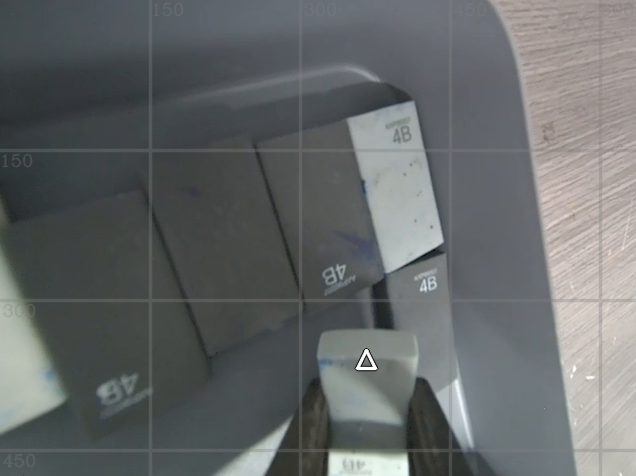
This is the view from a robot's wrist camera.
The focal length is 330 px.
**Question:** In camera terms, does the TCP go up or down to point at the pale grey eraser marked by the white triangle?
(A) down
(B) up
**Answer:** (B) up

